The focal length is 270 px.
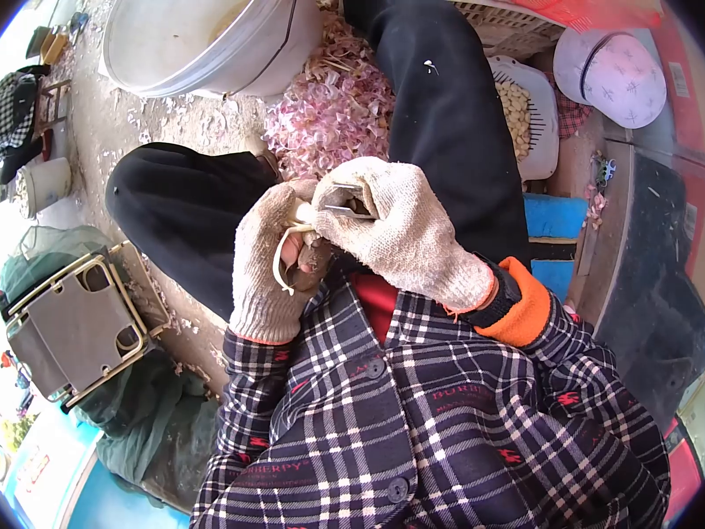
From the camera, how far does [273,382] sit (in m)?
0.236

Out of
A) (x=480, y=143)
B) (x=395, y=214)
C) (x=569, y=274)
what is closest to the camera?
(x=395, y=214)

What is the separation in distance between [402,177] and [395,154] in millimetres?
153

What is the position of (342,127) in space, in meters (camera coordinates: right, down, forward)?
(-0.017, -0.261, 0.470)

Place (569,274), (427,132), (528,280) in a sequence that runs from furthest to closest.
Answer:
(569,274)
(427,132)
(528,280)

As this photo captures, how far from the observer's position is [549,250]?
0.435 meters

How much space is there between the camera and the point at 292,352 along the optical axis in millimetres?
250

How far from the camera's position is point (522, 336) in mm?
184

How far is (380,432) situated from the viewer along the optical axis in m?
0.131

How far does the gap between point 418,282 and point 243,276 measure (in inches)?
5.18

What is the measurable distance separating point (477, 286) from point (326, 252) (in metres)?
0.120

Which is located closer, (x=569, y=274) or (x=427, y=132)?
(x=427, y=132)

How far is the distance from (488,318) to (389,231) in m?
0.112

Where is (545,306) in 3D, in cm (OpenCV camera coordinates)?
(16.0, 3.4, 18.1)

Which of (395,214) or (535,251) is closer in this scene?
(395,214)

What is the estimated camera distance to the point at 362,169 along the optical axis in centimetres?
16.1

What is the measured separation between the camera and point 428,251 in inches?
6.52

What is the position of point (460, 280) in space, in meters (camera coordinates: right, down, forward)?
(0.076, 0.011, 0.179)

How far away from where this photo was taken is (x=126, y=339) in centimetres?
87.9

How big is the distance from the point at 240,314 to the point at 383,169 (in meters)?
0.161

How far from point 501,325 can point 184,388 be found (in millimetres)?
1666

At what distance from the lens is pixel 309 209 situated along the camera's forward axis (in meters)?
0.193

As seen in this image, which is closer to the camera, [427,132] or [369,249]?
[369,249]
